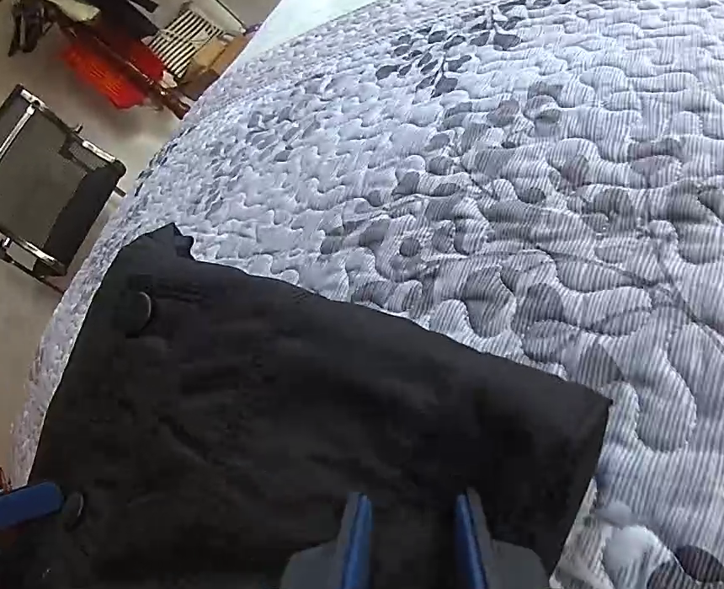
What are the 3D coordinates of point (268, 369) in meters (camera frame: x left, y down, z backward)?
(0.027, 0.021, -0.144)

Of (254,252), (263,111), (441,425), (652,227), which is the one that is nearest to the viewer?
(441,425)

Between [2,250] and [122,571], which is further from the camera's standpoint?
[2,250]

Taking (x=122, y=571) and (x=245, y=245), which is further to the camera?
(x=245, y=245)

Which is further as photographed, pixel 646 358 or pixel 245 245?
pixel 245 245

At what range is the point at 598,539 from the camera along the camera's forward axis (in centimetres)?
12.0

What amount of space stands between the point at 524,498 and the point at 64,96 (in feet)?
8.50

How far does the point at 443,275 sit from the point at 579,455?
0.13m

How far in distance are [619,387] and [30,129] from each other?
1978 millimetres

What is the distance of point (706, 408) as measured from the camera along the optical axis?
0.388 ft

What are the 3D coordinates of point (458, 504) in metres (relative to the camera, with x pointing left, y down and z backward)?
(-0.020, 0.044, -0.102)

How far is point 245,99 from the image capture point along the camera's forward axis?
0.66 meters

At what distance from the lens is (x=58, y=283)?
6.654 ft

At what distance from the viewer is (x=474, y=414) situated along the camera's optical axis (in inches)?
4.48

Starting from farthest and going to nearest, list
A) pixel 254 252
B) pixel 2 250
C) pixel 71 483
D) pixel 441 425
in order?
pixel 2 250, pixel 254 252, pixel 71 483, pixel 441 425

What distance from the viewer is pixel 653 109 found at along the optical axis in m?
0.20

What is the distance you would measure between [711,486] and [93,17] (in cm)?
234.5

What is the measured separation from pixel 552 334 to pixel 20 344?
2429 millimetres

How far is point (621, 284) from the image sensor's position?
0.16m

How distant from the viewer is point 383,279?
0.25 m

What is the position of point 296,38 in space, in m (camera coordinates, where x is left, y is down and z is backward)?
(0.107, -0.399, -0.729)

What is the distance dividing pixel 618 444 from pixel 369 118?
31.0 centimetres

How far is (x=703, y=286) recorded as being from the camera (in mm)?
138
